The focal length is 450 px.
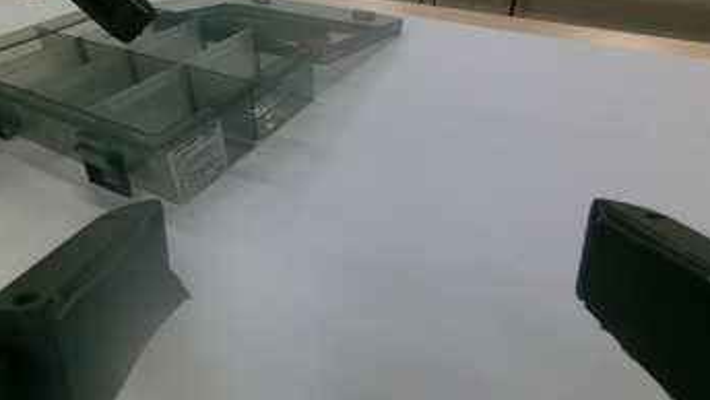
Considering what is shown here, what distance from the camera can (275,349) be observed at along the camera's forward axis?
15.7cm

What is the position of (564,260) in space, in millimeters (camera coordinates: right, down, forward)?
(86, 25, 190)

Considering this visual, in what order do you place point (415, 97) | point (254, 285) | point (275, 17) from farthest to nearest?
point (275, 17) → point (415, 97) → point (254, 285)

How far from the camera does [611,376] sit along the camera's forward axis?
0.496ft

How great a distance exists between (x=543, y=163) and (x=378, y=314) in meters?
0.132

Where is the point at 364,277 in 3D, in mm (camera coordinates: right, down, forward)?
(3, 31, 182)

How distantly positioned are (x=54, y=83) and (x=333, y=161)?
15.6 cm

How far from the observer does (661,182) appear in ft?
0.752

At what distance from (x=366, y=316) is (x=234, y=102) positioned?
12.4 centimetres

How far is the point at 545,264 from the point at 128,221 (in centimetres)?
16.2

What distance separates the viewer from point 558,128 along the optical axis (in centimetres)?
26.7

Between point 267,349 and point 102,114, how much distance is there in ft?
0.463

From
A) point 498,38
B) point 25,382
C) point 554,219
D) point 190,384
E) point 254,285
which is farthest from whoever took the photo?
point 498,38

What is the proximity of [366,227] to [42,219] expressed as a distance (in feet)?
0.507

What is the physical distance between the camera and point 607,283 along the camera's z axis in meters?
0.079

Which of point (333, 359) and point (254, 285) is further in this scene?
point (254, 285)

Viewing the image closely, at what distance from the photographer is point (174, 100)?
0.245 metres

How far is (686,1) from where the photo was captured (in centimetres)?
122.4

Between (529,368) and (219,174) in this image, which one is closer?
(529,368)

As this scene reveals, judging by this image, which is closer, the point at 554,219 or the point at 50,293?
the point at 50,293

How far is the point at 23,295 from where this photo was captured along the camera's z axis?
2.35 inches

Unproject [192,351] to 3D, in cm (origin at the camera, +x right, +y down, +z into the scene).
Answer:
(-5.7, 5.3, 15.6)

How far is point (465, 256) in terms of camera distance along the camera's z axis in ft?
0.628
